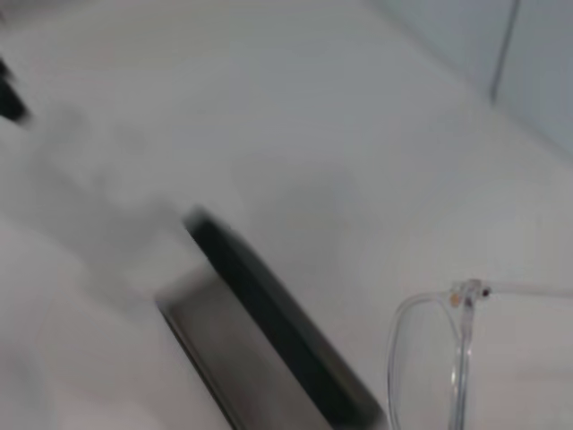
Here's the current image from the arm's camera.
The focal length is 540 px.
I'd like to know the distance between the case at [268, 346] and the point at [124, 302]. (Unit: cm)
=> 11.1
Camera-to-case at [268, 346] range? (Unit: cm)
=> 36.5
Say the depth of the point at [124, 302]. (Unit: cm)
=> 39.2
Could you figure out which of the point at [528, 268] and the point at [268, 413] is farther away?
=> point at [528, 268]
